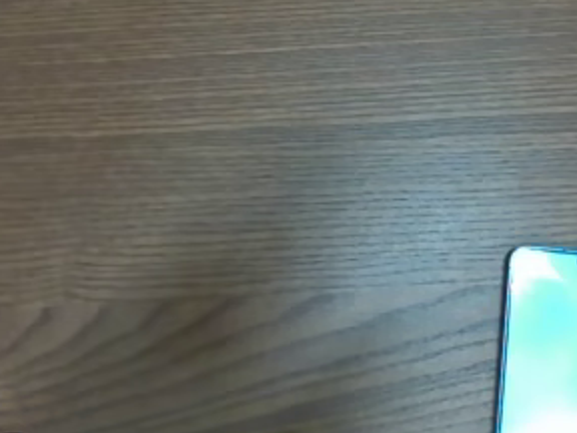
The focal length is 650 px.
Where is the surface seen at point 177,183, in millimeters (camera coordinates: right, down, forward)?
(-59, -18, 361)

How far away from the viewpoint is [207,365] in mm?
346

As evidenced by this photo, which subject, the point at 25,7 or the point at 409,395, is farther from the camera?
the point at 25,7

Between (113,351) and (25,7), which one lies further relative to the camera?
(25,7)

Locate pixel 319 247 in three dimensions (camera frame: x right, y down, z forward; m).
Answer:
(0.017, 0.017, 0.351)

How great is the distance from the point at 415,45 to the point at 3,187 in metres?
0.238

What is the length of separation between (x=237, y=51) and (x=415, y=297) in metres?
0.167

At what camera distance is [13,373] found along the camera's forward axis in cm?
35.2

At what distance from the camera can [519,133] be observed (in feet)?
1.158

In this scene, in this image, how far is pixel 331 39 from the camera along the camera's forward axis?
1.203ft

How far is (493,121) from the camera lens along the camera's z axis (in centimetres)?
35.5

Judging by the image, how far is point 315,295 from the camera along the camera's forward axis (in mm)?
348

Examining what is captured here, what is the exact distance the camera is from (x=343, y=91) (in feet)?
1.189

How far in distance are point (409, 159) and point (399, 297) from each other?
0.249ft

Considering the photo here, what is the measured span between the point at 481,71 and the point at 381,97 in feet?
0.193

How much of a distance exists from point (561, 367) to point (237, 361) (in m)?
0.171

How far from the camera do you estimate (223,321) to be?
1.144 feet

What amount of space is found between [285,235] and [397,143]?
8.0cm

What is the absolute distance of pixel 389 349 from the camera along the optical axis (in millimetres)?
341

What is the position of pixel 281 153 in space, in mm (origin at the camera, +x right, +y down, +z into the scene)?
(-3, -34, 360)
